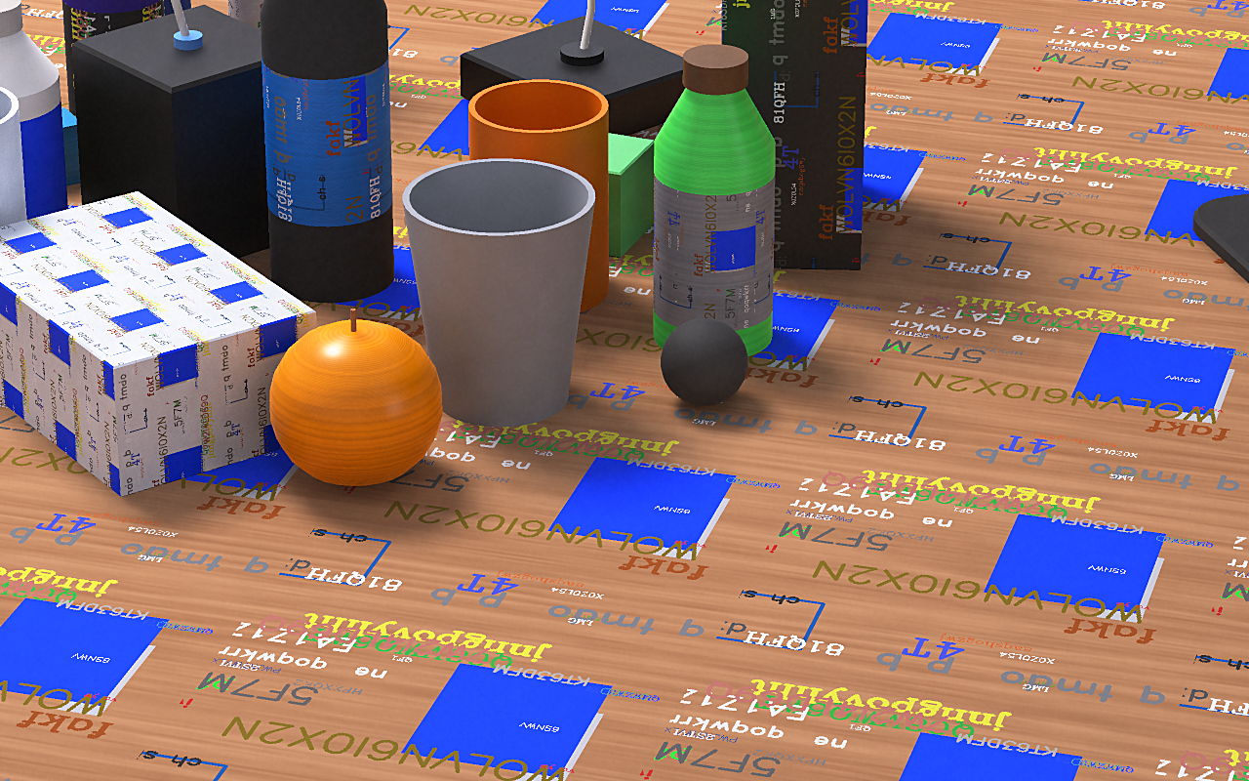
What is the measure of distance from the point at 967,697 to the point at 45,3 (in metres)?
0.903

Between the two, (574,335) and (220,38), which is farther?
(220,38)

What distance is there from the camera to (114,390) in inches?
69.96

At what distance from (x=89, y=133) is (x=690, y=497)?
16.14 inches

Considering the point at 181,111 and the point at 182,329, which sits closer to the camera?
the point at 182,329

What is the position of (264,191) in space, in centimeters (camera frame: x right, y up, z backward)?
(-17.6, 9.7, -202.1)

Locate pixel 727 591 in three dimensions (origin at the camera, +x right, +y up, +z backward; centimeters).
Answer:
(4.3, -8.4, -172.5)

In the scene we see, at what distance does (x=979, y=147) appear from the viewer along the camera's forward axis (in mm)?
2152

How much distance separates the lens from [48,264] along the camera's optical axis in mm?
1868

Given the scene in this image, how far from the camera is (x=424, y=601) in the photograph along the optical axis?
5.633 feet

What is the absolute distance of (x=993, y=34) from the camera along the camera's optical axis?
2.297m

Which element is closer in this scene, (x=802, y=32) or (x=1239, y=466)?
(x=1239, y=466)

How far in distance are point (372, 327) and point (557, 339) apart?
0.317 ft

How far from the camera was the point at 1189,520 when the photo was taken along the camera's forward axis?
1.781m

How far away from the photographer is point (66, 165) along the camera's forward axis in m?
2.103

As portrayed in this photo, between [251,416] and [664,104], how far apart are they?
42.8 centimetres

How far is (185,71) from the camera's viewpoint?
6.500ft
